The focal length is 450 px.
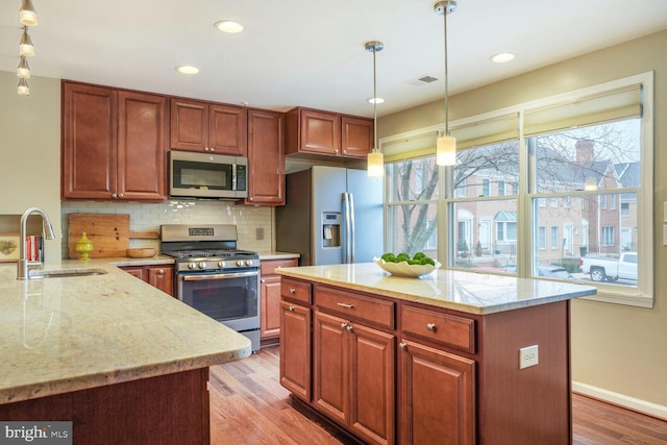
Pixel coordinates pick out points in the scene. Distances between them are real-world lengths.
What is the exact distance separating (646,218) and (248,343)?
276cm

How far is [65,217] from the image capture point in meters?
3.95

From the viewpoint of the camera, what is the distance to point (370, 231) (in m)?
4.84

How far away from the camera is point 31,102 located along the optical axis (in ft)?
11.4

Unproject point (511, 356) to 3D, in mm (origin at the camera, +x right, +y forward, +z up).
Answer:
(728, 1830, -551)

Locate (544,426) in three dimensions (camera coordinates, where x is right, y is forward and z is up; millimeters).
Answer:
(931, 1970, -901)

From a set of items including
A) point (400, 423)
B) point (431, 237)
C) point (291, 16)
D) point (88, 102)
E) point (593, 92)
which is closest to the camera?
point (400, 423)

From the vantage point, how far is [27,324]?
51.2 inches

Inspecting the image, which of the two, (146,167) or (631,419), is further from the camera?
(146,167)

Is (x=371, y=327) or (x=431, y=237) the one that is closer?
(x=371, y=327)

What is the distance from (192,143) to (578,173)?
3255mm

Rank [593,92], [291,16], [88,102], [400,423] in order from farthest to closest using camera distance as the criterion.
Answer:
[88,102], [593,92], [291,16], [400,423]

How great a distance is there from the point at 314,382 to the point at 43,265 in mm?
2217

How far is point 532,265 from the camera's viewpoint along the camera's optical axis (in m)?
3.48

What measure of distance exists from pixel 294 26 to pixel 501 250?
2.41 metres

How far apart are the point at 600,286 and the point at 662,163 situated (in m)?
0.88

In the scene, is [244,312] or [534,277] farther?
[244,312]

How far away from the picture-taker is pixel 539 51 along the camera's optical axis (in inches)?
120

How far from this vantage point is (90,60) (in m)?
3.20

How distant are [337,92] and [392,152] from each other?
3.50 ft

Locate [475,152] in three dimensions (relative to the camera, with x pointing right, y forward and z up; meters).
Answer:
(1.27, 3.98, 0.62)

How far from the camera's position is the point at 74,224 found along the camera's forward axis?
394cm

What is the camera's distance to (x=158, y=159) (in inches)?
159
